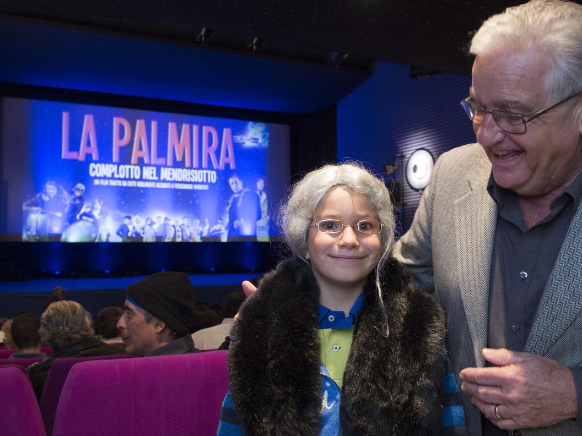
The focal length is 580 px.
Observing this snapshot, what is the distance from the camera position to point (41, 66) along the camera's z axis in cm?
1160

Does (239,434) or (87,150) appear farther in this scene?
(87,150)

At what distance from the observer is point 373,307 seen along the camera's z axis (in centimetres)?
133

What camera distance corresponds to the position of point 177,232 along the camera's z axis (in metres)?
13.9

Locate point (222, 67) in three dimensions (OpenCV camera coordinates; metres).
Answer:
(-1.38, -3.03, 11.91)

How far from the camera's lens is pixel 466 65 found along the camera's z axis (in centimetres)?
422

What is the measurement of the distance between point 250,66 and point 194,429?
10.7 meters

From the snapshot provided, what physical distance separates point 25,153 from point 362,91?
23.7 ft

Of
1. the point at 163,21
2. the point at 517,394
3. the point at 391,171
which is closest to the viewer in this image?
the point at 517,394

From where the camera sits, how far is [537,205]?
132cm

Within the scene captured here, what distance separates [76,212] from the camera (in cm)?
1298

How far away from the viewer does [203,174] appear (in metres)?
13.9

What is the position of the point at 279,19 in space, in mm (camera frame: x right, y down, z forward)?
(-66, -1193, 3520)

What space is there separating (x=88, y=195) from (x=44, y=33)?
3779 mm

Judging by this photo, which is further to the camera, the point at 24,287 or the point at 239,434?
the point at 24,287

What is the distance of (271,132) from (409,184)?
588cm

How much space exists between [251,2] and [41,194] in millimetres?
10736

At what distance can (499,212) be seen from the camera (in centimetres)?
133

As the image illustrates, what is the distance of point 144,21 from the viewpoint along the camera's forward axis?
10575mm

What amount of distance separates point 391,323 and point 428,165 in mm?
8499

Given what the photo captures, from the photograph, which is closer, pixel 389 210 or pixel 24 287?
pixel 389 210

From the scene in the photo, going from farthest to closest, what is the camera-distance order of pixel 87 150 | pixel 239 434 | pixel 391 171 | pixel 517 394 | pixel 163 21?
pixel 87 150
pixel 391 171
pixel 163 21
pixel 239 434
pixel 517 394

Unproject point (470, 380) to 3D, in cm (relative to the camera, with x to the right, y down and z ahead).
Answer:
(36, 32, 113)
